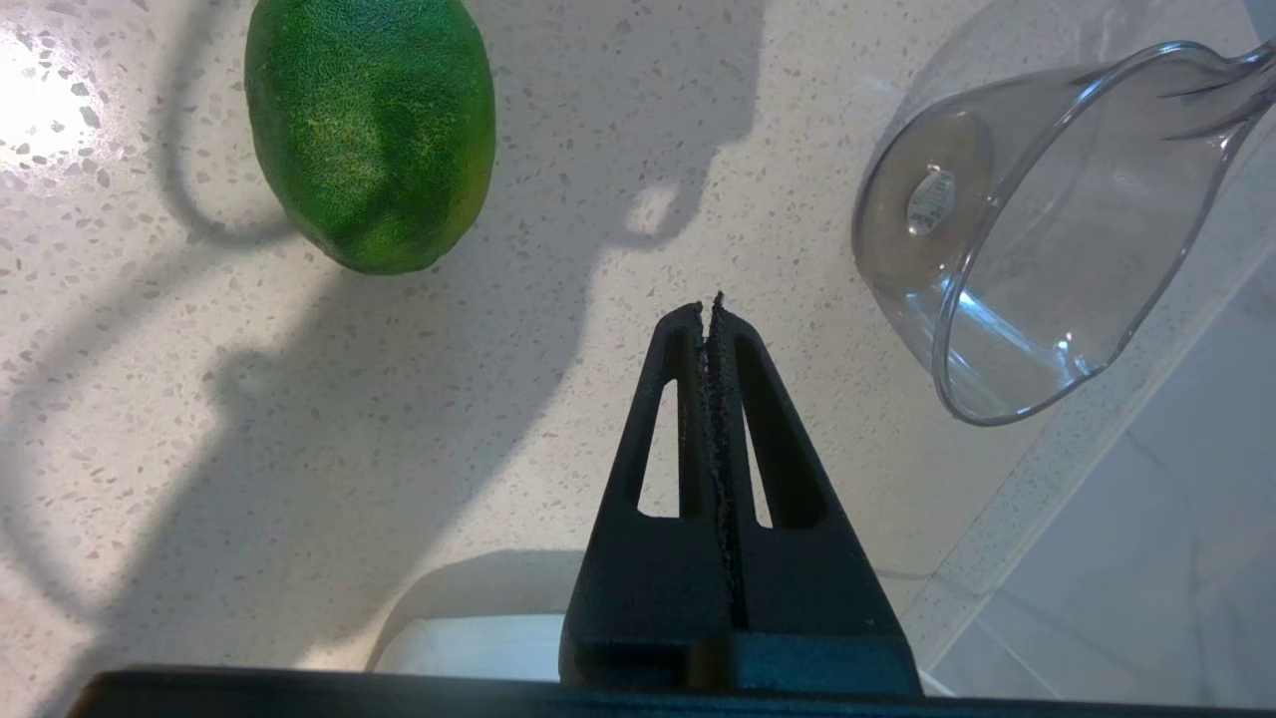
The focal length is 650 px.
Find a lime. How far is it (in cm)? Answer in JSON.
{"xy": [371, 131], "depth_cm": 15.2}
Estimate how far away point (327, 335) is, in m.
0.222
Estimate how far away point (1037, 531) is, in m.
0.549
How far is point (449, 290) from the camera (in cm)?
23.3
